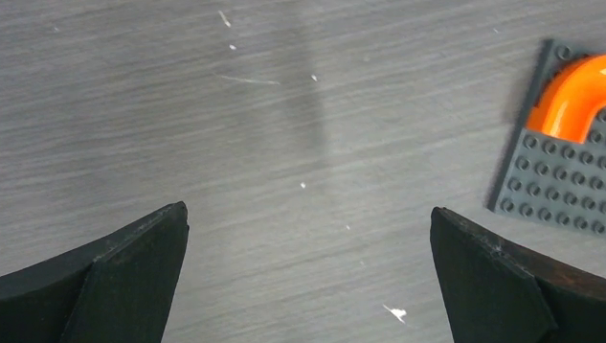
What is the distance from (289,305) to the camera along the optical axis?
12.09 inches

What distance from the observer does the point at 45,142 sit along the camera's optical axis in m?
0.265

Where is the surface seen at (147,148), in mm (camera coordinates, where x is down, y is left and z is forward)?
(-15, 101, 272)

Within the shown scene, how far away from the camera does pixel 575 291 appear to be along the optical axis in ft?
0.233

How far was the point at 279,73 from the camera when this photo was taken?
0.270 metres

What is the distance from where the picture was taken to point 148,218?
12.9 centimetres

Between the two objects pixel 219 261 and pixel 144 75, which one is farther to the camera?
pixel 219 261

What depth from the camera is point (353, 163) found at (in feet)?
0.945

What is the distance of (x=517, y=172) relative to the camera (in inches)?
11.62

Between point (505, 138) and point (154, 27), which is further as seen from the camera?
point (505, 138)

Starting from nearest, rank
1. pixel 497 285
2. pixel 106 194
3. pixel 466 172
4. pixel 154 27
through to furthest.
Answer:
pixel 497 285
pixel 154 27
pixel 106 194
pixel 466 172

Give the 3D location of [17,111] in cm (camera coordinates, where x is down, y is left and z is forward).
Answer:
(-3.7, 17.8, 26.0)

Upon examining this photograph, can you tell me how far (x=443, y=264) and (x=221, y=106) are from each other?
184mm

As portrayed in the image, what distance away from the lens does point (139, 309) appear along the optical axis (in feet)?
0.360

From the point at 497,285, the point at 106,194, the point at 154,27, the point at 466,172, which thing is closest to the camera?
the point at 497,285

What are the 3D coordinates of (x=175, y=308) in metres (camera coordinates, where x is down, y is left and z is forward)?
(0.098, 0.091, 0.299)

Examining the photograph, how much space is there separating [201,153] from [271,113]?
5.3 cm

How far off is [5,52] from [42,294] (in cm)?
24.2

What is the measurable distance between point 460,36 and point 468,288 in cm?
21.3

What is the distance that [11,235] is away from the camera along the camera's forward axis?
27.6cm

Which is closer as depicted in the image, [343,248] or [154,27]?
[154,27]

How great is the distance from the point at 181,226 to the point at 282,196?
0.148 meters
